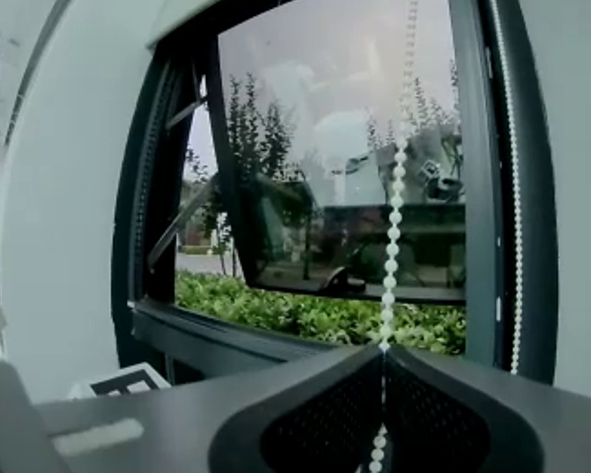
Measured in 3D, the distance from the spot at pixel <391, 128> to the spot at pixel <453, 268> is 329 mm.
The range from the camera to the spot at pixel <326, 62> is 524 mm.
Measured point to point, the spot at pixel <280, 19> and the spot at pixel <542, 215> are 665 mm apart.
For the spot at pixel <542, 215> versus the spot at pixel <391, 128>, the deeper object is the spot at pixel <391, 128>.
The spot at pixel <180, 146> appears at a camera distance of 675 mm.
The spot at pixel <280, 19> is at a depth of 548 mm.
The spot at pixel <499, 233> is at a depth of 222 mm.
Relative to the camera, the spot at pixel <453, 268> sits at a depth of 522 mm.
